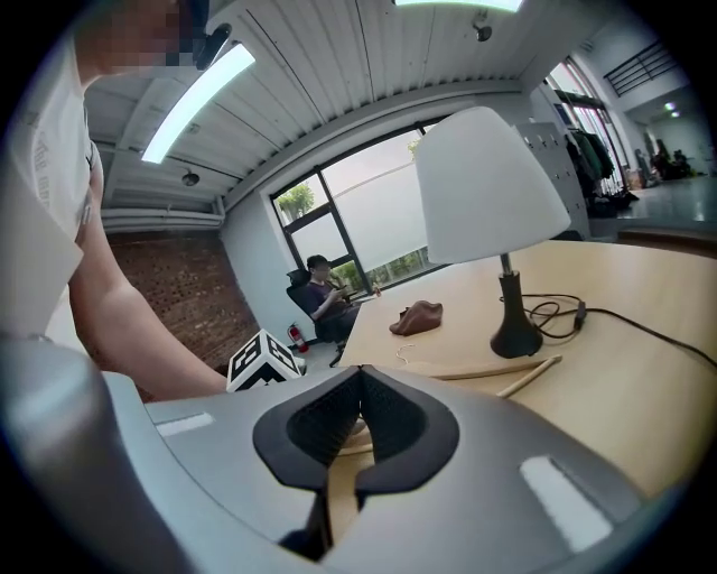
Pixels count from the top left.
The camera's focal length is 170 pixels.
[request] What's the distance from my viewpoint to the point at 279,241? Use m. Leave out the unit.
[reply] 2.42
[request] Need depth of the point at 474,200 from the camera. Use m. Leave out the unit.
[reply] 0.15
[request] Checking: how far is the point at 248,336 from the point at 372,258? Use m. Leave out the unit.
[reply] 2.43
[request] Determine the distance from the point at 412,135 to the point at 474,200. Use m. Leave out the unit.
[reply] 2.98
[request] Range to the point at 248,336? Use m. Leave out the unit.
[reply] 2.45
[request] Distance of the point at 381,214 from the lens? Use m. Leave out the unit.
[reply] 2.41
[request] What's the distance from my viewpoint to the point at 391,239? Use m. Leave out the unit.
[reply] 2.47
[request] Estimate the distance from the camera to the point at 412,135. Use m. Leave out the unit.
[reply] 2.06
